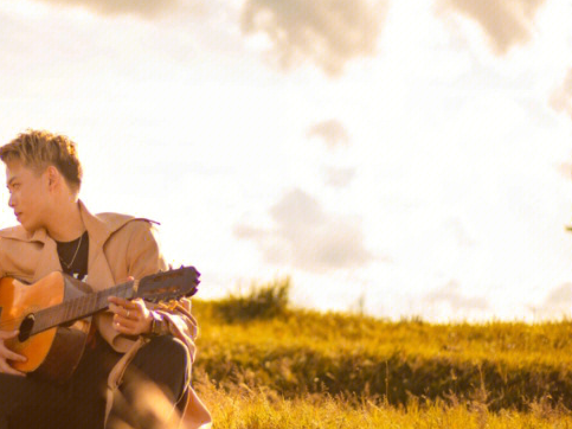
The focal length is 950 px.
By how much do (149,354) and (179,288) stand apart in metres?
0.37

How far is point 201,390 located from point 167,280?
380 cm

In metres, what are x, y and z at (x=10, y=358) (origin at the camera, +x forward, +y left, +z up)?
(4.65, 1.39, -0.73)

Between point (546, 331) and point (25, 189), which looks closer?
point (25, 189)

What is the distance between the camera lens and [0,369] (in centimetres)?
468

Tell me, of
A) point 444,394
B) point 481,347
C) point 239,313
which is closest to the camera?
point 444,394

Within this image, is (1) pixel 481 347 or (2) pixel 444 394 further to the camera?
(1) pixel 481 347

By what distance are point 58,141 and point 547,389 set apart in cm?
649

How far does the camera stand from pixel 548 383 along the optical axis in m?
10.1

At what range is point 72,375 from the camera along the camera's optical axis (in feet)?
15.8

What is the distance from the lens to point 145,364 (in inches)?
178

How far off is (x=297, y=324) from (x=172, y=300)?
10.2 metres

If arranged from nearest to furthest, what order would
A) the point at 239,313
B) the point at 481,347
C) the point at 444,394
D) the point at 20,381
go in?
1. the point at 20,381
2. the point at 444,394
3. the point at 481,347
4. the point at 239,313

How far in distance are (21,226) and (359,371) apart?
613cm

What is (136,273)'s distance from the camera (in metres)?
5.00

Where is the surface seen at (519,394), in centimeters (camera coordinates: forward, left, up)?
(980, -233, -181)

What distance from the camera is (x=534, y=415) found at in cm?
664

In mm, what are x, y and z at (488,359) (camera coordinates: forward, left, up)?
(10727, -2221, -1610)

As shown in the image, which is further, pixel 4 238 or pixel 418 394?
pixel 418 394

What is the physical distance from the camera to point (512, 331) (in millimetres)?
13323

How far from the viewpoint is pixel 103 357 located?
485 centimetres

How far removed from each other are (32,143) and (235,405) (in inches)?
94.2

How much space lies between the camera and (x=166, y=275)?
4463mm
